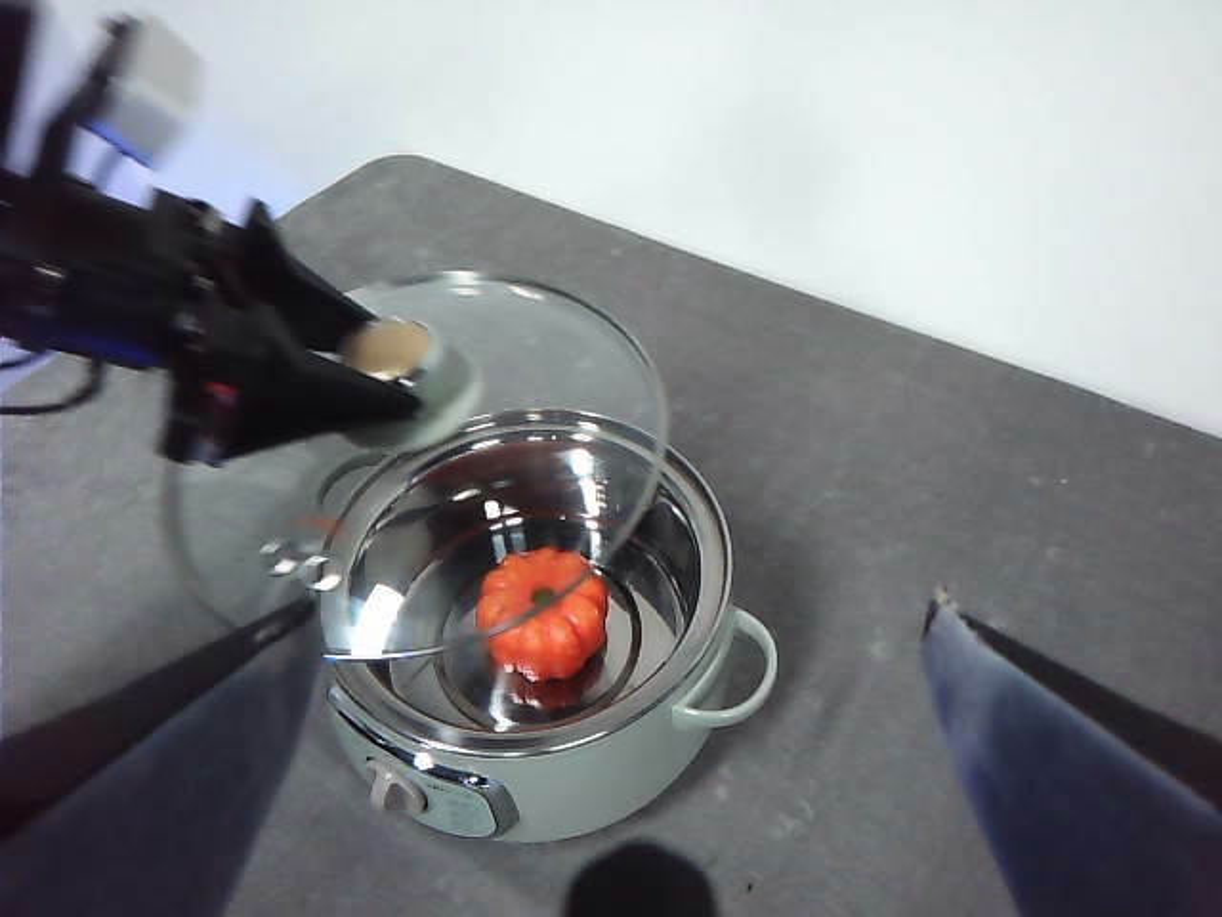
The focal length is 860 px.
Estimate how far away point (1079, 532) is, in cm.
66.4
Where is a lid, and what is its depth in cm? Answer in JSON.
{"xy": [325, 516], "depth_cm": 52.2}
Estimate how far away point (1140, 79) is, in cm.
59.0
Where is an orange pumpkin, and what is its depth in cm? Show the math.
Location: (548, 644)
Edge pixels: (535, 681), (546, 547)
Apparent size = √((546 - 535)² + (681 - 547)²) = 134 px
Actual size ≈ 8.1 cm
Distance = focal length × actual size / apparent size = 860 × 8.1 / 134 = 52.0 cm
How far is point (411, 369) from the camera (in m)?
0.409
